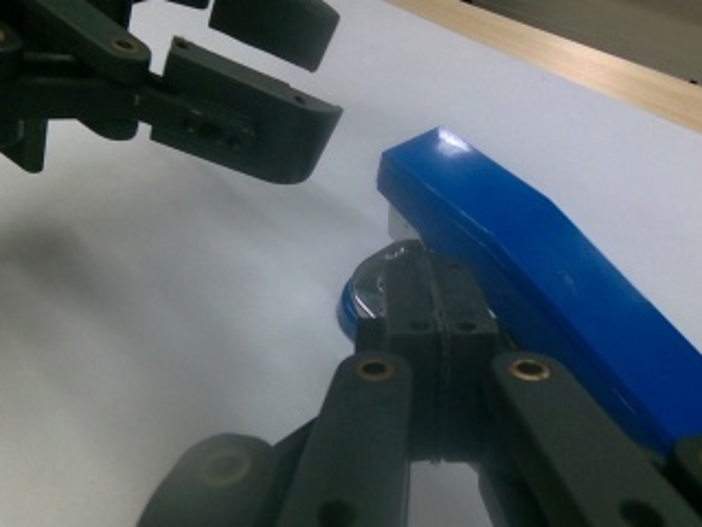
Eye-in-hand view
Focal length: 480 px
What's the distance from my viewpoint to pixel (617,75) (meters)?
0.313 m
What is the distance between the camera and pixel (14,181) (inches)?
8.8 in
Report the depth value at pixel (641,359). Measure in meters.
0.095 m
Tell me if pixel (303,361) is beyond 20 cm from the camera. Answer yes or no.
no
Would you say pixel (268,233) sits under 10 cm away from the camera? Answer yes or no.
no
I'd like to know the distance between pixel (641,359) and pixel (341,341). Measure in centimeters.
8.6 cm
